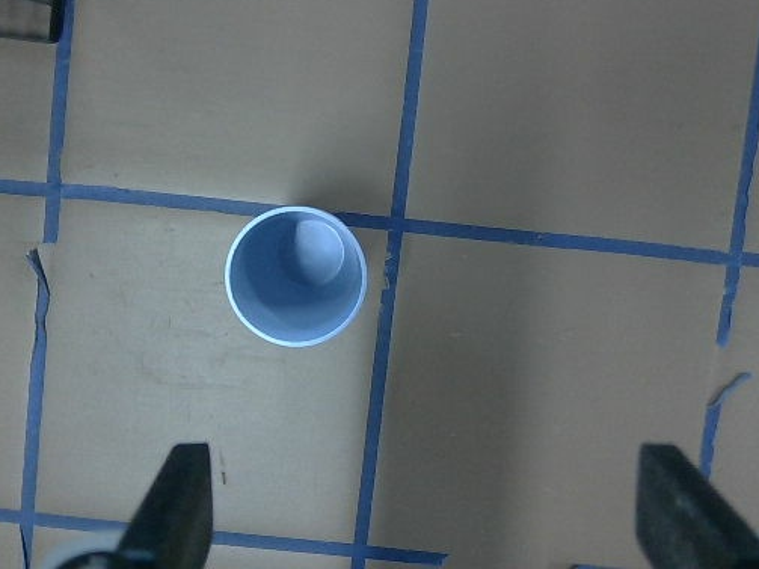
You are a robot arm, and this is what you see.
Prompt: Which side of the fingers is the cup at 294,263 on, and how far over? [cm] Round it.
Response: My estimate is 6 cm to the left.

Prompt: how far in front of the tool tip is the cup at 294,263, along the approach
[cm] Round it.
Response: 33 cm in the pointing direction.

